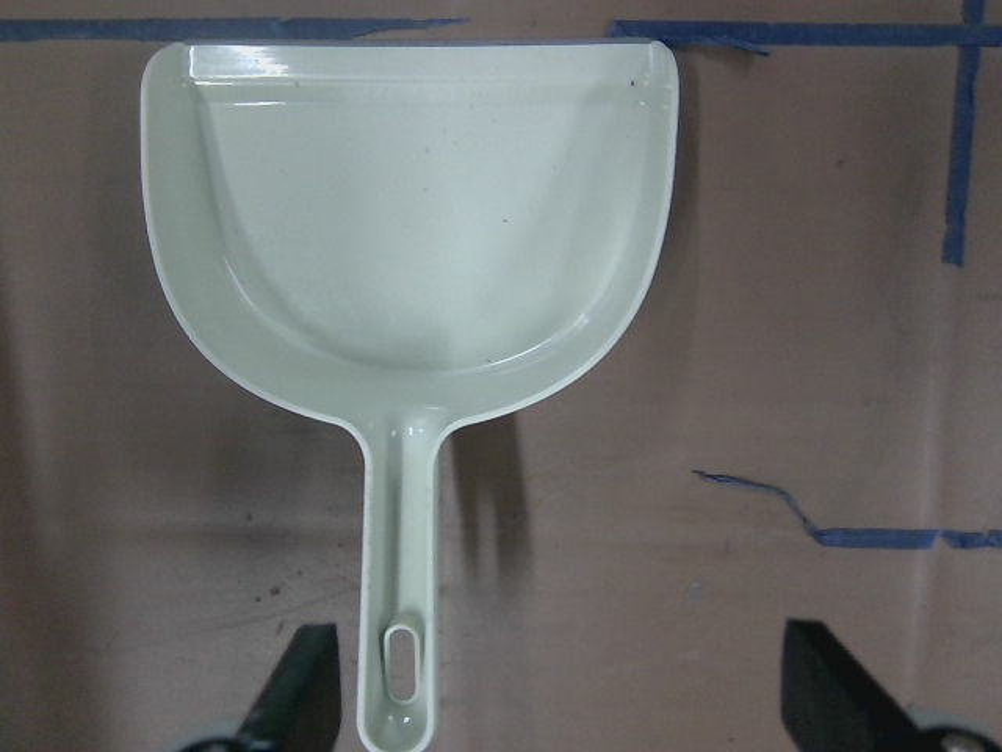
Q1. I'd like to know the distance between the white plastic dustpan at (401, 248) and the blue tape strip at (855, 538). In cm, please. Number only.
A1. 26.5

